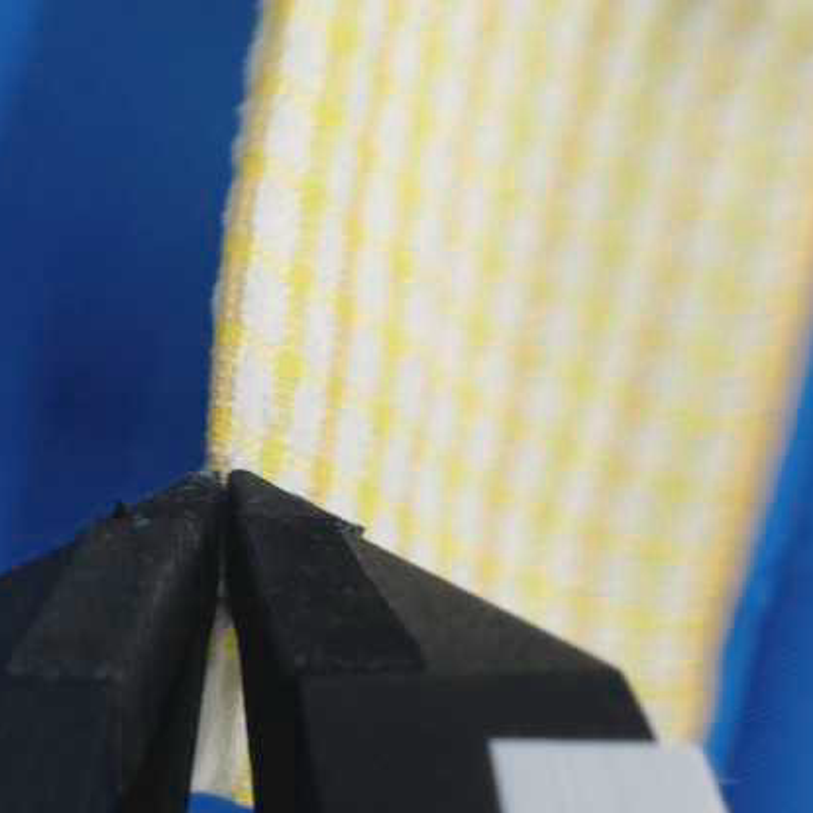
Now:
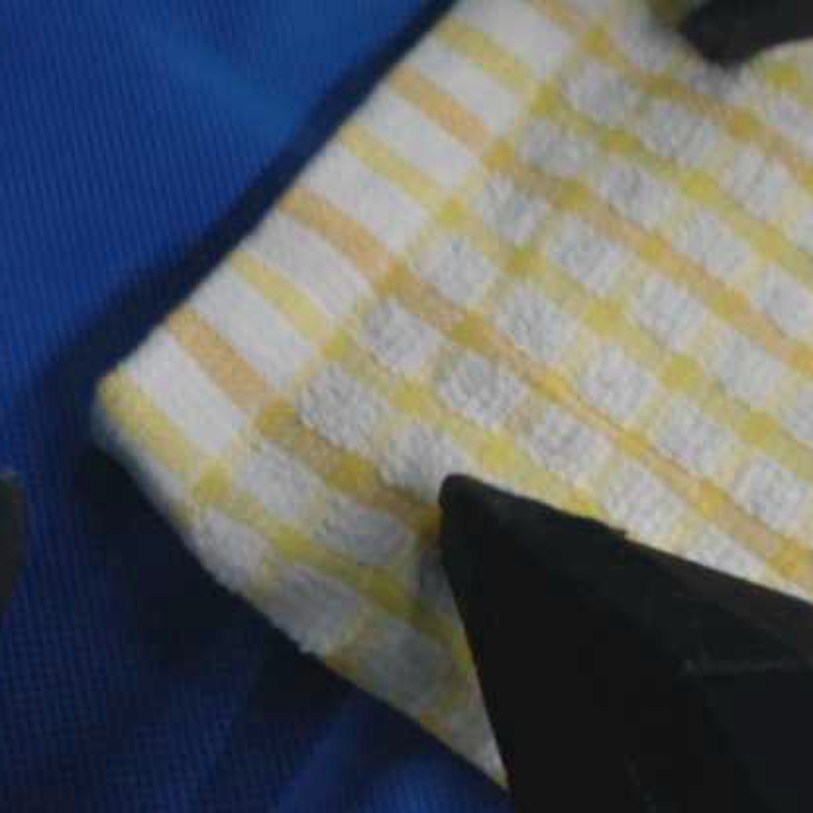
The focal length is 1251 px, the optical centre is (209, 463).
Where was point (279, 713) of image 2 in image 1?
out of view
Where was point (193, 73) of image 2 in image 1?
out of view
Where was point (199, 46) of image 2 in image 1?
out of view
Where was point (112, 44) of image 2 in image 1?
out of view
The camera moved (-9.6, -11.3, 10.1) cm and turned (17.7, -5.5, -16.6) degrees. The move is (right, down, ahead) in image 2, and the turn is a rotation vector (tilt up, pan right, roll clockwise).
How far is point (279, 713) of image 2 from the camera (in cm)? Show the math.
Same point in image 1: out of view, so can't triangulate
Estimated depth ≈ 15.9 cm
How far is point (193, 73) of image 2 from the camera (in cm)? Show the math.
Same point in image 1: out of view, so can't triangulate
Estimated depth ≈ 18.6 cm
